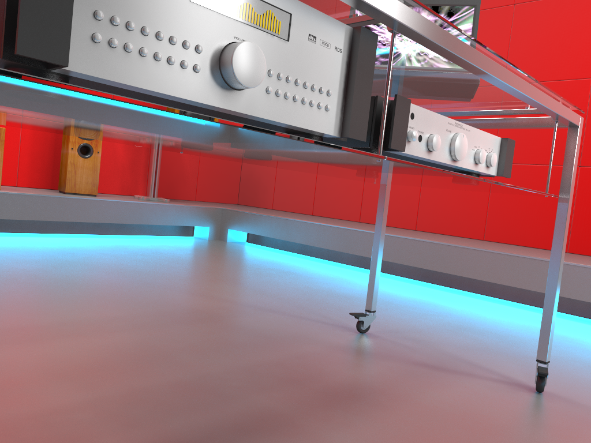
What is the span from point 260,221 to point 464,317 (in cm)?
185

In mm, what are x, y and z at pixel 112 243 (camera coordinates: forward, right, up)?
(3093, -1104, -131)

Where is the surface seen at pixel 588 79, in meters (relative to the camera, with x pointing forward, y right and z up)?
(2.91, 1.66, 0.81)

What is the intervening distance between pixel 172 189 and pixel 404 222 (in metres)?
2.04

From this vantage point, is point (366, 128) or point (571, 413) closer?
point (366, 128)

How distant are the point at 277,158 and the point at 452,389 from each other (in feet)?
2.32

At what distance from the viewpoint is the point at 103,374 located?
1.07 metres

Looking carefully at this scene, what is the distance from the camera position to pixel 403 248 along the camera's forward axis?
9.14ft

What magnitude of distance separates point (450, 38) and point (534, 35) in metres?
2.81

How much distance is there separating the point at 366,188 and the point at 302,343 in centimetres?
263

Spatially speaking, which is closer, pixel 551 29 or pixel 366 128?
pixel 366 128

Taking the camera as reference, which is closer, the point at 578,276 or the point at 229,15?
the point at 229,15

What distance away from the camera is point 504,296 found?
2.60 metres

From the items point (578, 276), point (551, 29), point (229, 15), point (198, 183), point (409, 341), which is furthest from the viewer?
point (198, 183)

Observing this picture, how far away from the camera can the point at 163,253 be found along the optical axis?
2891mm

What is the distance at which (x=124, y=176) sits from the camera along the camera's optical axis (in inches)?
164

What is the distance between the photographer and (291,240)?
3377 mm

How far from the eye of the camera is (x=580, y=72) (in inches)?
116

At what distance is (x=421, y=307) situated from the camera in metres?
2.15

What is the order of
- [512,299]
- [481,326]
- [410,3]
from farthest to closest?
[512,299]
[481,326]
[410,3]

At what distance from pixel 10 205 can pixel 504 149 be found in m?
2.72

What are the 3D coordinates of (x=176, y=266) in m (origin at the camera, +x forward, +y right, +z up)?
(2.51, -0.58, -0.22)

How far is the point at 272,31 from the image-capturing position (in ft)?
1.84
